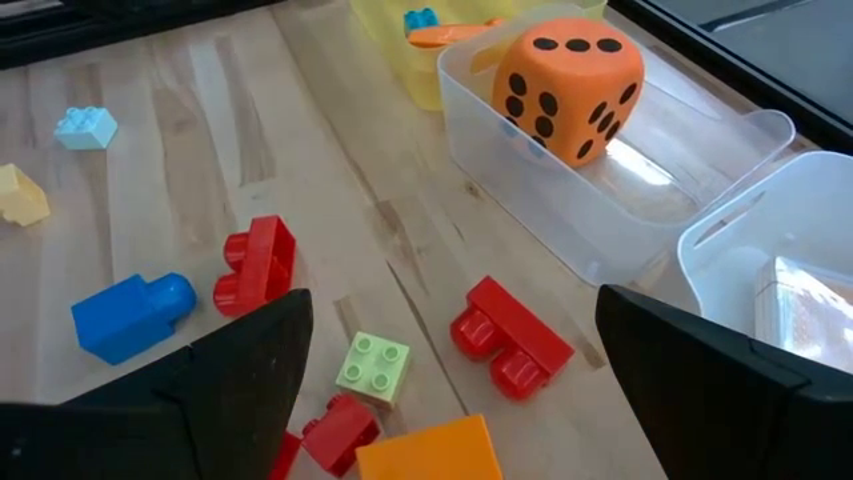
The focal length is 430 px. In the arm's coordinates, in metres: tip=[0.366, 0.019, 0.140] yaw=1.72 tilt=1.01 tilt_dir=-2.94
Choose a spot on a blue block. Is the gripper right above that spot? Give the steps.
Blue block: pixel (132, 318)
Where the gripper would land: (467, 429)
Offset right in the picture ≈ -0.187 m
Offset up in the picture ≈ 0.060 m
Picture right, in the arm's axes = (cos(yaw), sin(yaw)) = (cos(1.72), sin(1.72)) = (-0.149, 0.989)
Picture up, in the arm's axes = (-sin(yaw), cos(yaw)) = (-0.989, -0.149)
Move = offset right * picture right + offset up * picture up = -0.187 * (-0.149, 0.989) + 0.060 * (-0.989, -0.149) = (-0.031, -0.194) m
New position = tip + move = (0.366, 0.019) + (-0.031, -0.194) = (0.335, -0.175) m
Length of the move = sqrt((-0.031)^2 + (-0.194)^2) = 0.196 m
Lined up (within 0.02 m)? 0.196 >= 0.02, so no
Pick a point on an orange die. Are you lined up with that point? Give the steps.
Orange die: pixel (567, 80)
Where the gripper would land: (467, 429)
Offset right in the picture ≈ 0.075 m
Offset up in the picture ≈ 0.197 m
Picture right, in the arm's axes = (cos(yaw), sin(yaw)) = (cos(1.72), sin(1.72)) = (-0.149, 0.989)
Picture up, in the arm's axes = (-sin(yaw), cos(yaw)) = (-0.989, -0.149)
Move = offset right * picture right + offset up * picture up = 0.075 * (-0.149, 0.989) + 0.197 * (-0.989, -0.149) = (-0.206, 0.045) m
New position = tip + move = (0.366, 0.019) + (-0.206, 0.045) = (0.160, 0.064) m
Length of the move = sqrt((-0.206)^2 + 0.045^2) = 0.211 m
Lined up (within 0.02 m)? 0.211 >= 0.02, so no
